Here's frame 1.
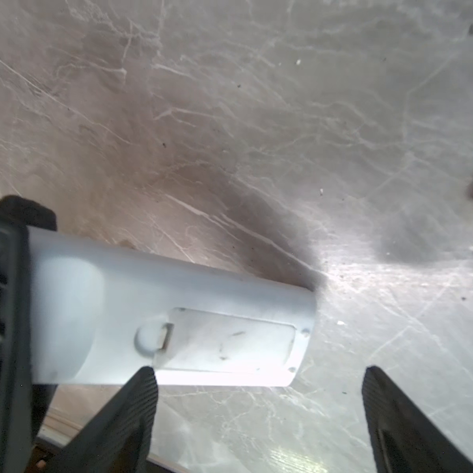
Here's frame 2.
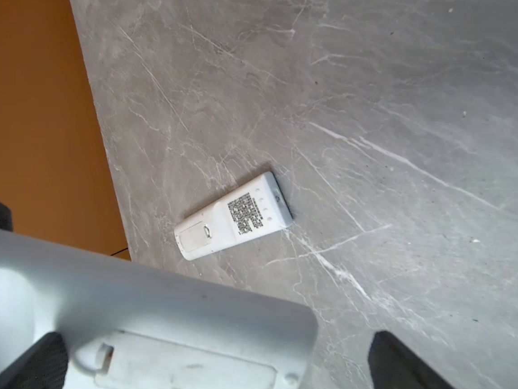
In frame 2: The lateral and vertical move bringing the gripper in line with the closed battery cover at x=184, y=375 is 1.2 cm to the left and 1.6 cm down.
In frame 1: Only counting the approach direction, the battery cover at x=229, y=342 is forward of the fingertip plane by 2.1 cm.
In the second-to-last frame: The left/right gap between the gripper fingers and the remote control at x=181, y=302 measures 3.1 cm to the left.
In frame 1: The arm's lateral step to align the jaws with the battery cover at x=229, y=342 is 1.4 cm to the left.
